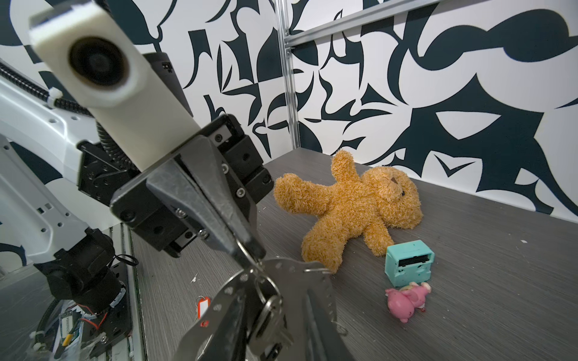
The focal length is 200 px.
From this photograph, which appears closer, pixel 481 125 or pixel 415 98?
pixel 481 125

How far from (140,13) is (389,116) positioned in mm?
765

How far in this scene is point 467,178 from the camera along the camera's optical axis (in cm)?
51.8

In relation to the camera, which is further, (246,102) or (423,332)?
(246,102)

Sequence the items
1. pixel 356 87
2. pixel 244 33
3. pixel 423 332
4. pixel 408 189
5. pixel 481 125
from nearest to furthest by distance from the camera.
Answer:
pixel 423 332, pixel 408 189, pixel 481 125, pixel 356 87, pixel 244 33

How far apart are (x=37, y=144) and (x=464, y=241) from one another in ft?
2.208

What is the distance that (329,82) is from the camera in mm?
743

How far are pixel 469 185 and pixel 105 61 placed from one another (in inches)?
28.37

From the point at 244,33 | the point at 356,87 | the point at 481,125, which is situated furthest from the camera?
the point at 244,33

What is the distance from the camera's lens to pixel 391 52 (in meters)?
0.553

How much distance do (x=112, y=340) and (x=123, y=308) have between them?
2.12 inches

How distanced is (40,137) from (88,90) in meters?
0.221

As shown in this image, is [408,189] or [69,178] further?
[408,189]

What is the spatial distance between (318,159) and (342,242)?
477 millimetres

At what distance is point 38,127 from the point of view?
223mm

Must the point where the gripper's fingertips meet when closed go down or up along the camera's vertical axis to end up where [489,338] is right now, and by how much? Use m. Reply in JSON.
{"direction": "down", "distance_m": 0.139}

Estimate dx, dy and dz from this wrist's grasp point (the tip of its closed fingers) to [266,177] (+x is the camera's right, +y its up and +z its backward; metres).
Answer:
(-0.008, 0.054, -0.079)

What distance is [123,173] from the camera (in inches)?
8.46

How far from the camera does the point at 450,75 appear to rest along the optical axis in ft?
1.568

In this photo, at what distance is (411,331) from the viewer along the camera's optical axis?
0.282 meters

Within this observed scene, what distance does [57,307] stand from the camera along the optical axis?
410mm

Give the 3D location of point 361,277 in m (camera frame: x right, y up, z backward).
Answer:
(0.152, -0.160, -0.361)

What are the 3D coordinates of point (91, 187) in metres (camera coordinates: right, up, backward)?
(-0.211, -0.005, -0.231)

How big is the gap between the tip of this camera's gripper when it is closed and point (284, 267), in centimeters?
1.3

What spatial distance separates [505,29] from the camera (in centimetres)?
39.4

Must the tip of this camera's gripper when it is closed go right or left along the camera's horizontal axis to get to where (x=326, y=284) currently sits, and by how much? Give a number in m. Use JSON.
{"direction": "right", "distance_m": 0.028}

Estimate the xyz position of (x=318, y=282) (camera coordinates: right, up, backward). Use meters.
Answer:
(0.023, -0.051, -0.109)
